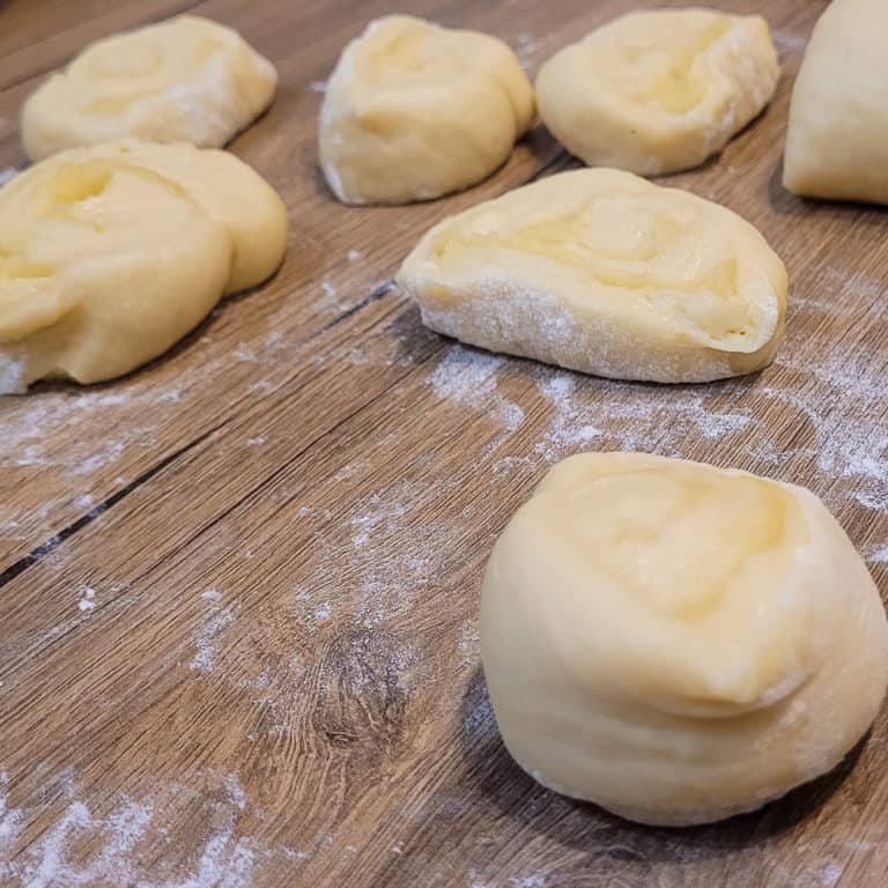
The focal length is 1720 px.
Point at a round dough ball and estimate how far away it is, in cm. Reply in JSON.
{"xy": [680, 638], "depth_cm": 27.0}
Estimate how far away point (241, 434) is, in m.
0.37
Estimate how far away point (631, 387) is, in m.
0.37
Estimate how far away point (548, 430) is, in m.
0.36
